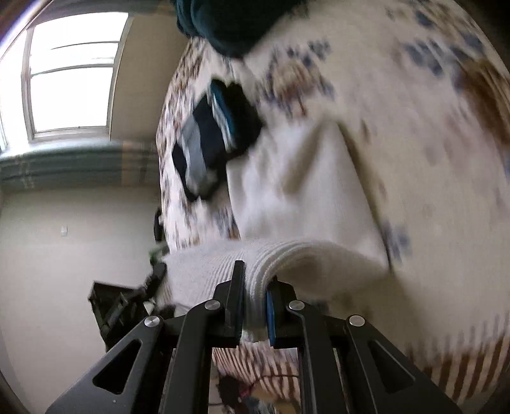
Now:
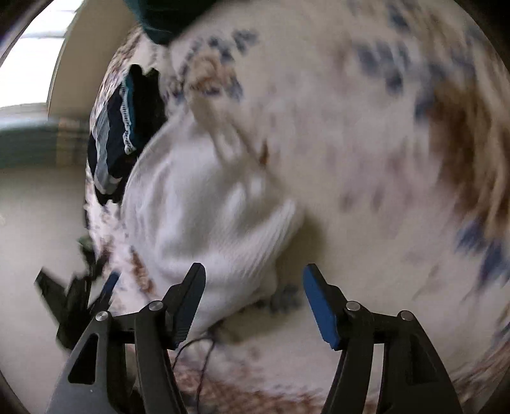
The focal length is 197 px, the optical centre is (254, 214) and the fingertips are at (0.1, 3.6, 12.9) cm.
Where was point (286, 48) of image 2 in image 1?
[356, 52]
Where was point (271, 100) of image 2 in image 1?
[359, 92]
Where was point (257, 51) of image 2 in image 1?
[334, 56]
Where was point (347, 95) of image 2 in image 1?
[410, 81]
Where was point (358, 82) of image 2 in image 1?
[413, 71]
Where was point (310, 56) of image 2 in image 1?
[376, 56]
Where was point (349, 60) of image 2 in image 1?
[402, 56]
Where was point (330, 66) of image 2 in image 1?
[391, 62]
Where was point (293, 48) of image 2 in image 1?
[361, 52]
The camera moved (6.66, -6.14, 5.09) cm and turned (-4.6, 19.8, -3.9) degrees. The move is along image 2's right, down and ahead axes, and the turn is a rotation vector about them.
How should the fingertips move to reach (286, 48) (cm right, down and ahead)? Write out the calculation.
Same point in image 1: (356, 52)
Lens distortion: too large to triangulate
Depth ≈ 17.3 cm
Right of the camera ≈ 3.9 cm
Down from the camera ≈ -20.2 cm
Offset = (right, down, depth) - fingertips = (3.9, -20.2, 17.3) - (0.1, 3.6, 12.9) = (3.8, -23.8, 4.4) cm
Between the fingers? no
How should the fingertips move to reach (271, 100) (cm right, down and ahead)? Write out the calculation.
Same point in image 1: (359, 92)
Lens distortion: too large to triangulate
Depth ≈ 19.2 cm
Right of the camera ≈ 2.0 cm
Down from the camera ≈ -12.8 cm
Offset = (right, down, depth) - fingertips = (2.0, -12.8, 19.2) - (0.1, 3.6, 12.9) = (1.9, -16.4, 6.3) cm
Between the fingers? no
